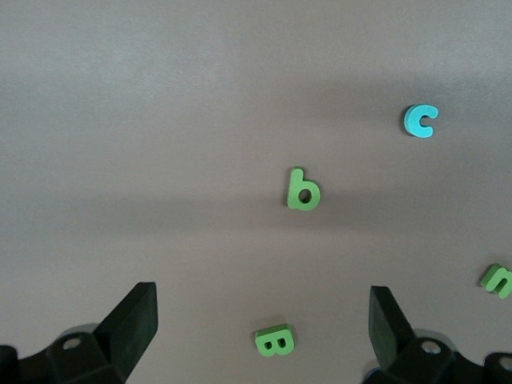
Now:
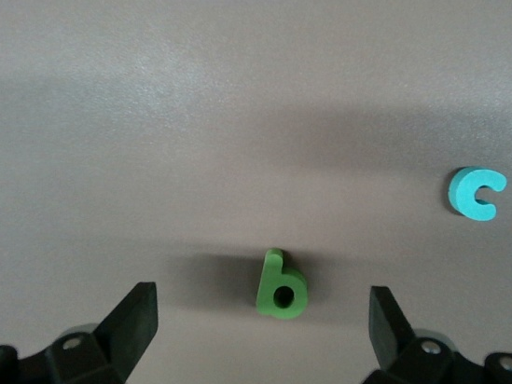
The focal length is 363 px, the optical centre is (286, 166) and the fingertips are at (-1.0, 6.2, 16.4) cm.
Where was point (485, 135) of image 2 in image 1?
[424, 84]
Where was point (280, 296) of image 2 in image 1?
[302, 195]
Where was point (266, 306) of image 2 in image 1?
[294, 202]
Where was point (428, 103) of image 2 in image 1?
[387, 66]
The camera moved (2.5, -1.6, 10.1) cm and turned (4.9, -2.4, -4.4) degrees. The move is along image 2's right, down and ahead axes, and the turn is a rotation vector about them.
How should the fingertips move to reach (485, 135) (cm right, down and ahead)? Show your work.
In image 1: (424, 84)
Lens distortion: small
Without the rotation = (424, 84) rotated by (-4.9, 2.4, 4.4) degrees = (444, 126)
Disparity in x = 444 - 485 = -41 px
Pixels from centre = 444 - 286 = 158 px
Depth = (focal length × move right - pixels from centre × move ahead) / disparity = (363 × 2.5 - 158 × 10.1) / (-41) = (907.5 - 1595.8) / (-41) = -688.3 / (-41) = 16.8 cm
Right of the camera = (x - centre x) × depth / focal length = (485 - 286) × 16.8 / 363 = 9.2 cm
Down from the camera = (y - centre y) × depth / focal length = (135 - 166) × 16.8 / 363 = -1.4 cm
Offset = (right, down, depth) - fingertips = (9.2, -1.4, 16.8) - (-1.0, 6.2, 16.4) = (10.2, -7.6, 0.4) cm
If I closed now, would that point be between the fingertips? no
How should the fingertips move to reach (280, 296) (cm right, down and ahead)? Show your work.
In image 1: (302, 195)
Lens distortion: small
Without the rotation = (302, 195) rotated by (-4.9, 2.4, 4.4) degrees = (314, 228)
Disparity in y = 228 - 296 = -68 px
Pixels from centre = 228 - 166 = 62 px
Depth = (focal length × move down - pixels from centre × move ahead) / disparity = (363 × (-1.6) - 62 × 10.1) / (-68) = (-580.8 - 626.2) / (-68) = -1207 / (-68) = 17.8 cm
Right of the camera = (x - centre x) × depth / focal length = (280 - 286) × 17.8 / 363 = -0.3 cm
Down from the camera = (y - centre y) × depth / focal length = (296 - 166) × 17.8 / 363 = 6.4 cm
Offset = (right, down, depth) - fingertips = (-0.3, 6.4, 17.8) - (-1.0, 6.2, 16.4) = (0.7, 0.2, 1.4) cm
If I closed now, would that point be between the fingertips? maybe
